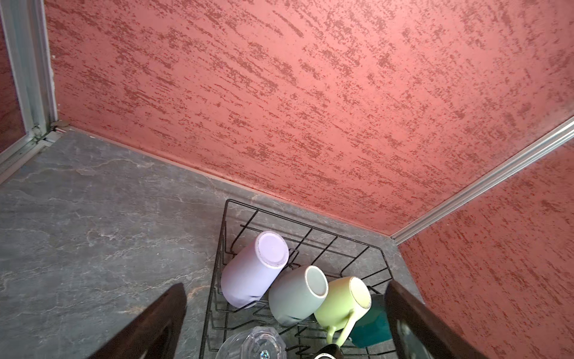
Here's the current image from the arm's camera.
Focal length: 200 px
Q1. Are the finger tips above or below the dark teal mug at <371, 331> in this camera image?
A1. Above.

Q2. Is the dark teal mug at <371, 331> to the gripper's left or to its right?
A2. Right.

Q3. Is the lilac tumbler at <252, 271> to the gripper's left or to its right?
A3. Left.

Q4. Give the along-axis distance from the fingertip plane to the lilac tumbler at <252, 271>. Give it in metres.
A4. 0.157 meters.

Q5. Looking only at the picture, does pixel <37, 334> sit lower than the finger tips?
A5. Yes.

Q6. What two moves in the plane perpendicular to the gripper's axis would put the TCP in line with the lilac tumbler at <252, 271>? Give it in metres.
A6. 0.051 meters left; 0.176 meters down.

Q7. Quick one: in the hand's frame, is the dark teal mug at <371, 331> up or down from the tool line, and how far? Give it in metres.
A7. 0.366 meters down.

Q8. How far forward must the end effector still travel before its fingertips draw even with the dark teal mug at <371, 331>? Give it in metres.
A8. 0.176 meters.

